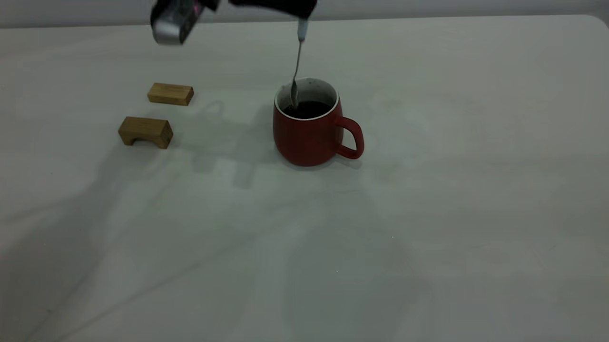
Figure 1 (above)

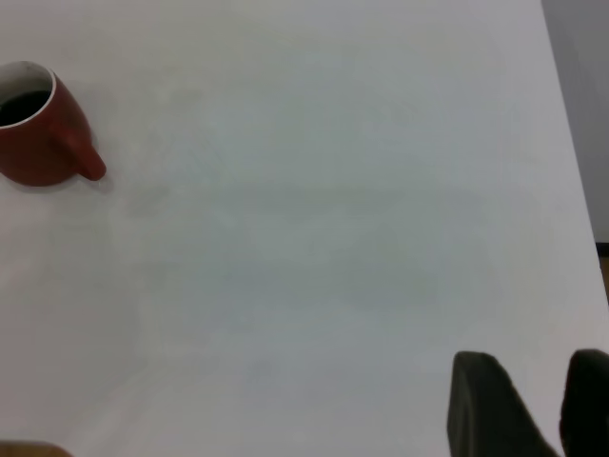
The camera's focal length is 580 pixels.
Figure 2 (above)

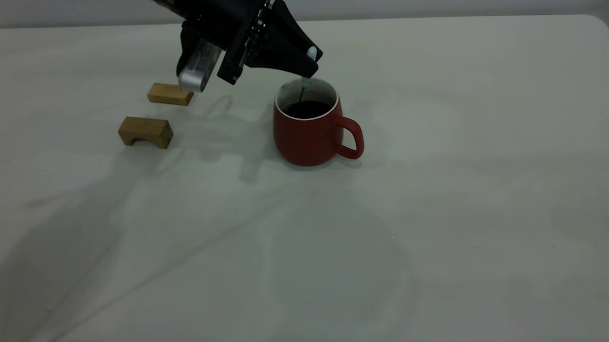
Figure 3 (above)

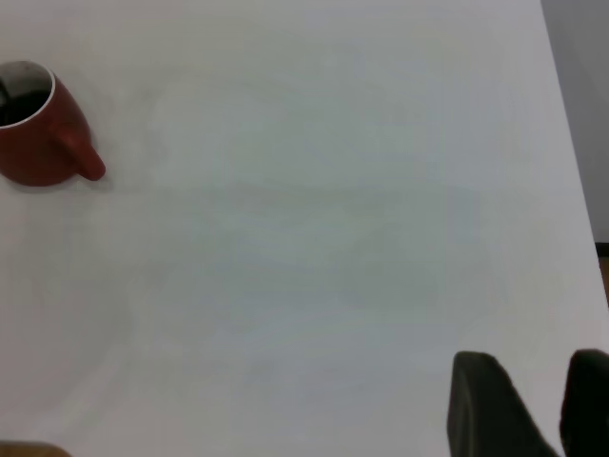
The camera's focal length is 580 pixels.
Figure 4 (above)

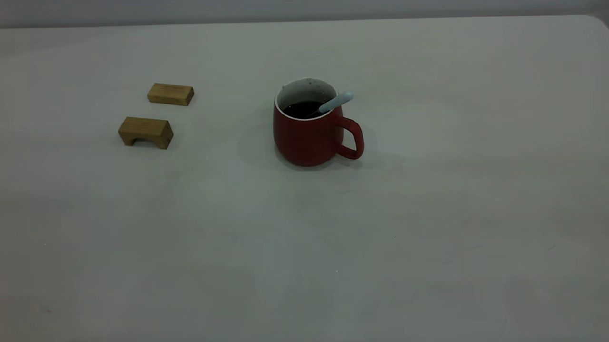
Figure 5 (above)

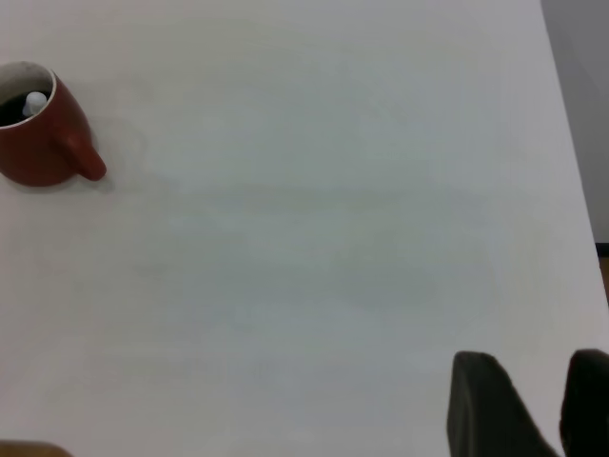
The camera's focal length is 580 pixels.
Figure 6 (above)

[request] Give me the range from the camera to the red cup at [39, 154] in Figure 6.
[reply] The camera depth at the red cup at [39, 154] in Figure 6 is 0.522 m.
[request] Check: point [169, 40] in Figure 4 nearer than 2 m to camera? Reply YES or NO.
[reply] YES.
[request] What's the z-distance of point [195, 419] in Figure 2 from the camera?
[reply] The distance from the camera to point [195, 419] in Figure 2 comes out to 0.461 m.
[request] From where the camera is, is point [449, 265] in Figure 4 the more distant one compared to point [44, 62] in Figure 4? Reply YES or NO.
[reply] NO.
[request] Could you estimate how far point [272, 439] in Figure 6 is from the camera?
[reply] Point [272, 439] in Figure 6 appears at a camera distance of 0.454 m.
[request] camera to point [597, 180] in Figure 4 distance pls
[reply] Along the camera's viewing axis, point [597, 180] in Figure 4 is 0.979 m out.
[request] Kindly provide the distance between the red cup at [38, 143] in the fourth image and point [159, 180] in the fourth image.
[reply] The distance separating the red cup at [38, 143] in the fourth image and point [159, 180] in the fourth image is roughly 0.112 m.
